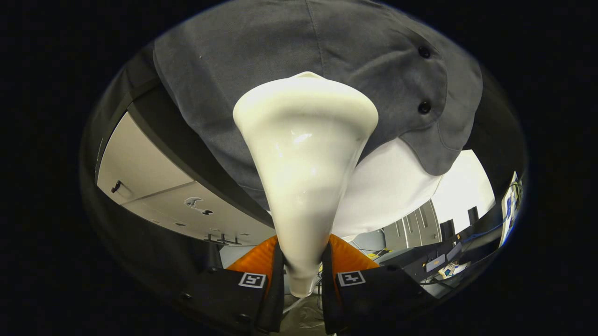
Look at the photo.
depth reading for the white garment at pixel (392, 186) - 207 millimeters
depth reading for the spot at (396, 163) - 179 millimeters
depth reading for the spot at (402, 108) - 122 millimeters
depth reading for the spot at (404, 205) - 239 millimeters
depth reading for the spot at (415, 236) - 514 millimeters
depth reading for the spot at (380, 116) - 131 millimeters
the spot at (305, 269) distance from lens - 98 millimeters
